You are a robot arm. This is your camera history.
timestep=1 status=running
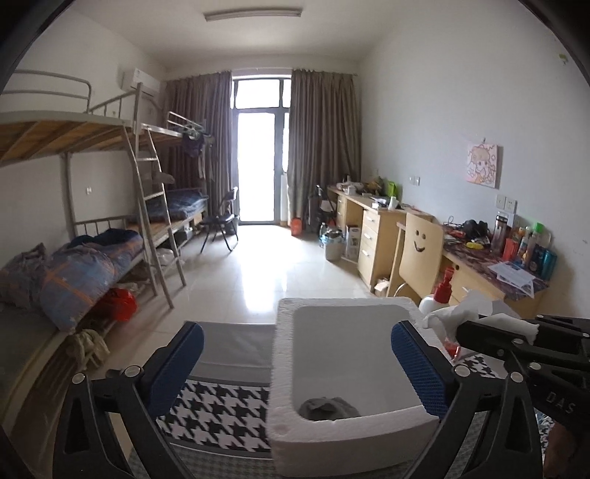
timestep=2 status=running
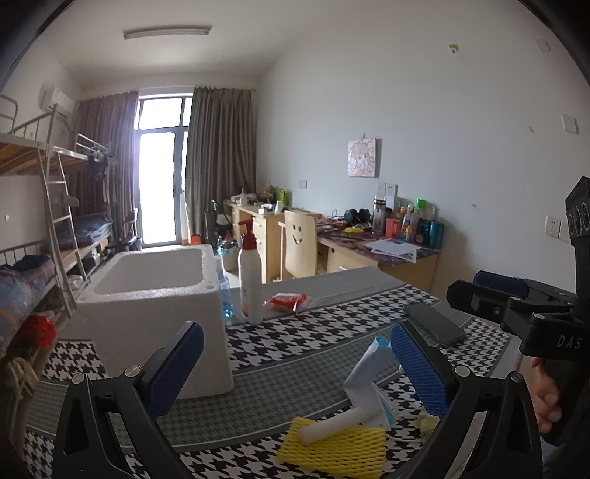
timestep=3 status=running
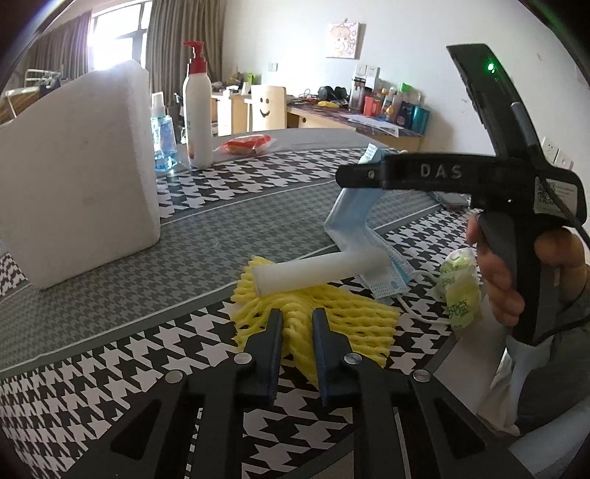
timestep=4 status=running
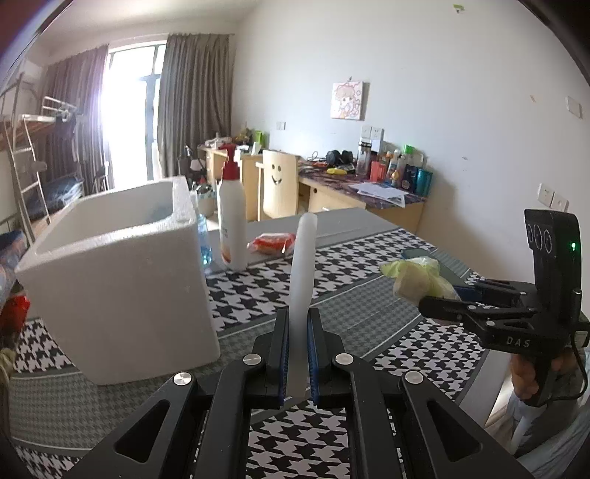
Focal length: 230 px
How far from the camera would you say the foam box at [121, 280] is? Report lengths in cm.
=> about 12 centimetres
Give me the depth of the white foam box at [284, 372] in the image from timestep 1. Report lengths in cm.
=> about 17 centimetres
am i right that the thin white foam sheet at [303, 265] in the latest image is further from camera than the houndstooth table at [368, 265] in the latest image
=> no
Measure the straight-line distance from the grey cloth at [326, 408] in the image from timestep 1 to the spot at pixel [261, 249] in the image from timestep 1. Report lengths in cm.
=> about 269 centimetres
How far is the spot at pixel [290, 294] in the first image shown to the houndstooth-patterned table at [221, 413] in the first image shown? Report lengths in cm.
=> about 167 centimetres
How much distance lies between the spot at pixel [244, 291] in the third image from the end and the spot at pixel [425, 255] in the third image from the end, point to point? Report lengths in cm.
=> about 89 centimetres
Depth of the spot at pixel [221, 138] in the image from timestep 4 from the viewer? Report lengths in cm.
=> about 257 centimetres
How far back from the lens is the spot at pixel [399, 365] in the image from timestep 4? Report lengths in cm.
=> about 23 centimetres
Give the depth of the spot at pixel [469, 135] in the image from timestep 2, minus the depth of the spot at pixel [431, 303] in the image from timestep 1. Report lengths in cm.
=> 52 centimetres
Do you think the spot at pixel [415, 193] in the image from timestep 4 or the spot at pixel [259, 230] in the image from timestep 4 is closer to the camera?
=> the spot at pixel [259, 230] in the image from timestep 4
